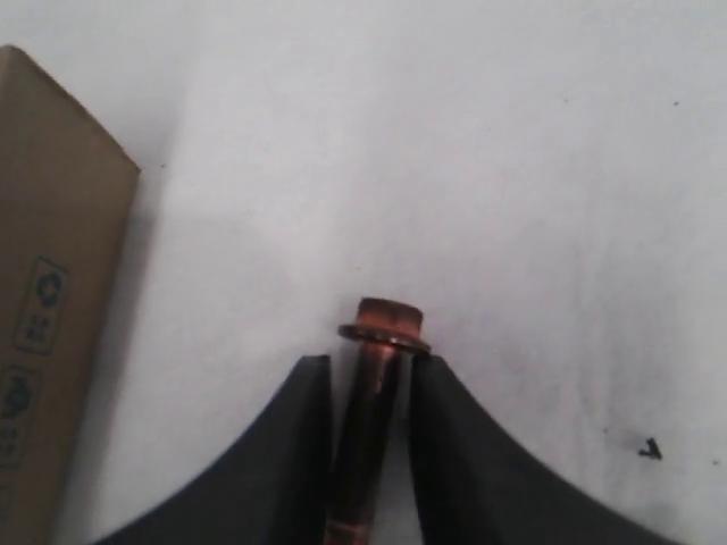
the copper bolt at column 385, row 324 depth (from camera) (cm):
11
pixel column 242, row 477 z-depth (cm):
7
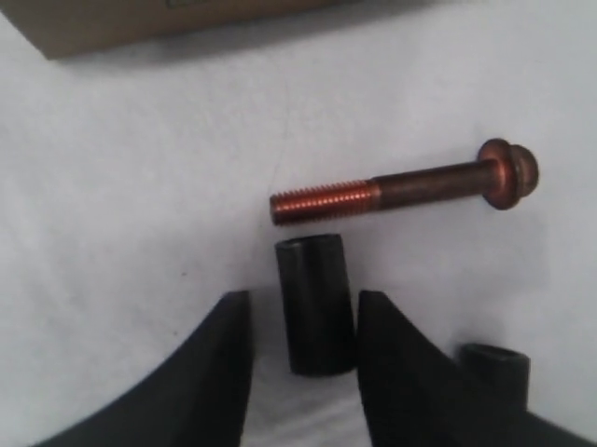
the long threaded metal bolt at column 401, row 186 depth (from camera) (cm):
13
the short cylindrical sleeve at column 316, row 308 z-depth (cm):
12
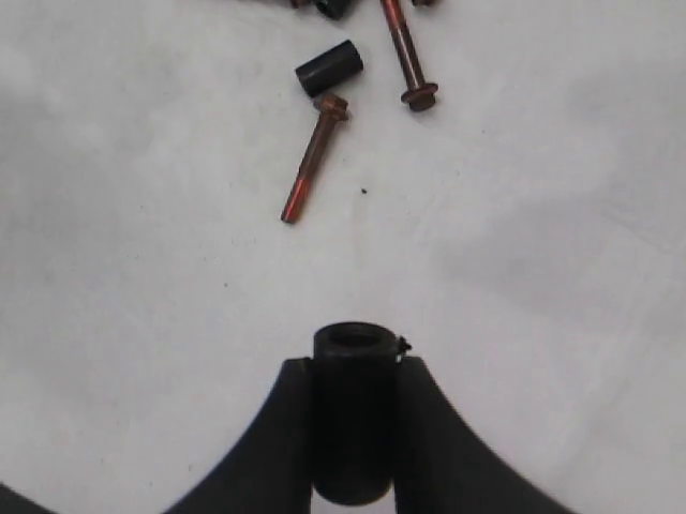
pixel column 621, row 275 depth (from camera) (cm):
29
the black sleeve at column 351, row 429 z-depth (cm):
10
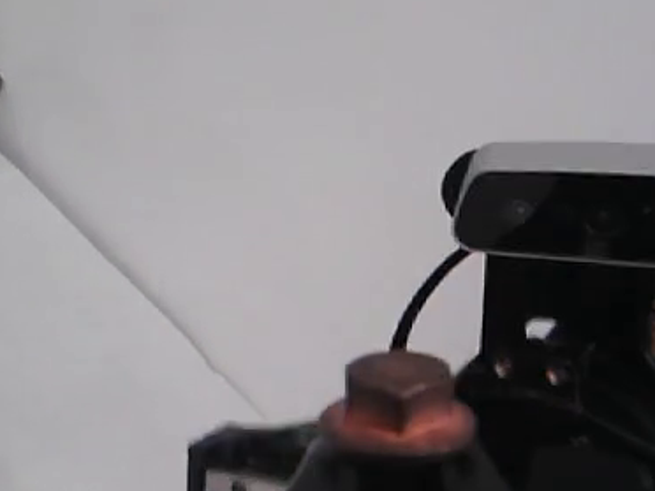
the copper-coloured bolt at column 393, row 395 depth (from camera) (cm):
10
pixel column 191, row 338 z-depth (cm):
87
